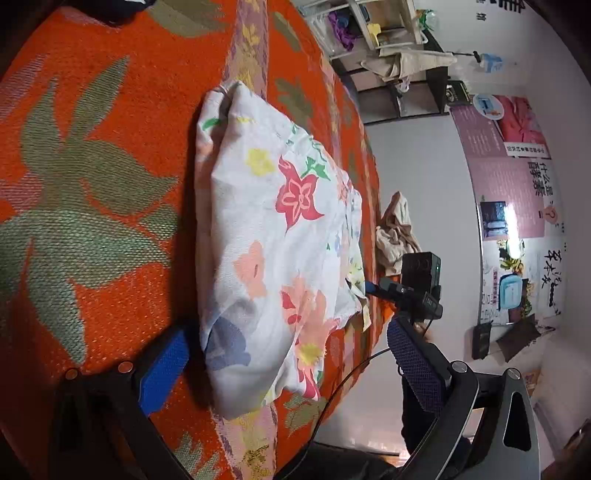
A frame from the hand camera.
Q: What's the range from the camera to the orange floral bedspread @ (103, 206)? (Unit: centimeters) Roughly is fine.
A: 6 cm, roughly.
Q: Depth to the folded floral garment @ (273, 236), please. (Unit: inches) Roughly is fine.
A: Looks like 5 in.
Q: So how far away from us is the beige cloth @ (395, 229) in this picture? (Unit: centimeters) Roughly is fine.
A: It's 63 cm away.
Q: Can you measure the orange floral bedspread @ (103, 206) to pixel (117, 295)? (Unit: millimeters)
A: Around 36 mm, point to point.
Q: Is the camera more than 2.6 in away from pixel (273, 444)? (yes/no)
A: yes
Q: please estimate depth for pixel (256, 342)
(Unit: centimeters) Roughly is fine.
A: Roughly 10 cm.
